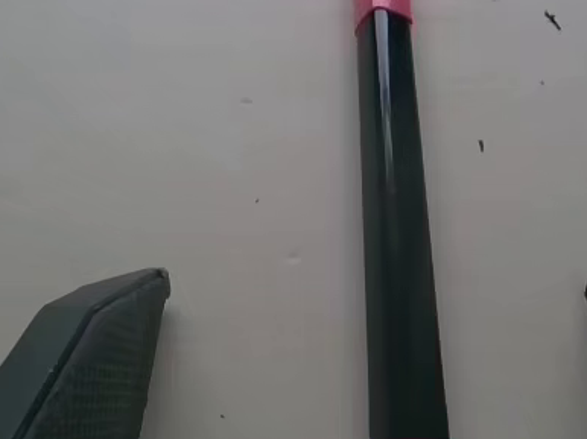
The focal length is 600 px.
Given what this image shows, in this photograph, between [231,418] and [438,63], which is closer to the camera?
[231,418]

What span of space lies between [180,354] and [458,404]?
1.81 inches

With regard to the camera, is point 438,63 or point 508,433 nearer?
point 508,433

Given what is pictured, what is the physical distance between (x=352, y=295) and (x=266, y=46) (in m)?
0.057

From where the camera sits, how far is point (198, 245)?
0.108 meters

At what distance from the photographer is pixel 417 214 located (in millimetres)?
98

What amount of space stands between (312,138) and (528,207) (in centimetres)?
4.2

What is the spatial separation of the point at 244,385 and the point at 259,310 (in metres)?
0.013

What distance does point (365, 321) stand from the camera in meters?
0.100

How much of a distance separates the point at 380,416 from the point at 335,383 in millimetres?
10

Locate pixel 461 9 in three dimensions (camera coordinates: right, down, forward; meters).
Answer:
(0.036, -0.045, 0.129)

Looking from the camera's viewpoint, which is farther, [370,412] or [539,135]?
[539,135]

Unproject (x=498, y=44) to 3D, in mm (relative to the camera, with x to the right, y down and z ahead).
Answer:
(43, -37, 125)

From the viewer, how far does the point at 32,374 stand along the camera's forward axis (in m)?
0.065

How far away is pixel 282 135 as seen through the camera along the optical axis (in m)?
0.117

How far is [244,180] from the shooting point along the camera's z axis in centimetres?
11.3

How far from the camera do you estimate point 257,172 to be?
0.372 feet

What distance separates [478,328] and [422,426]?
22 millimetres

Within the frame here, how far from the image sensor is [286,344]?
9.9 cm

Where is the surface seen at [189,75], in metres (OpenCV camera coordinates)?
(-0.021, -0.029, 0.124)

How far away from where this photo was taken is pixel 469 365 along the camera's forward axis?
96mm
